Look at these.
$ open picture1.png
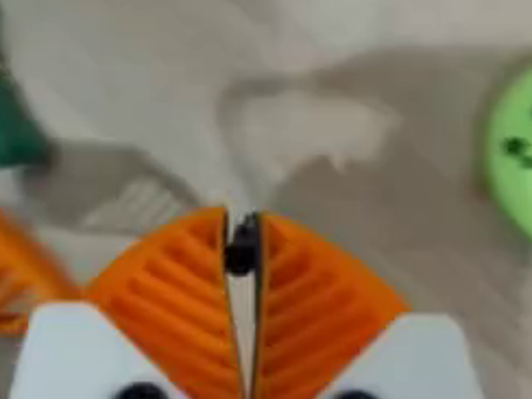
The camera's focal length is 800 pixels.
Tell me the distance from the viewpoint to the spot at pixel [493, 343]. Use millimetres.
375
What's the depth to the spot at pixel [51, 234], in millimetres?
394
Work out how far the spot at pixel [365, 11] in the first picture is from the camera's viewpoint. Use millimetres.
362
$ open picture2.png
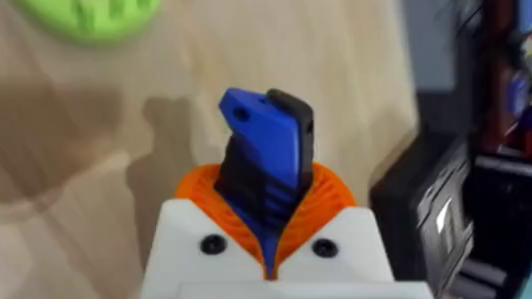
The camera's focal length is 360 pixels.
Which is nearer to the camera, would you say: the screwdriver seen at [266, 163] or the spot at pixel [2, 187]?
screwdriver seen at [266, 163]
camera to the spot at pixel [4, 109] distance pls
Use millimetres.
189
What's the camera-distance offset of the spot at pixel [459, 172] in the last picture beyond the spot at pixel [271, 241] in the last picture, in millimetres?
340
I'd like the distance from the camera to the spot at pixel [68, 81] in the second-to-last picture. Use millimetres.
382
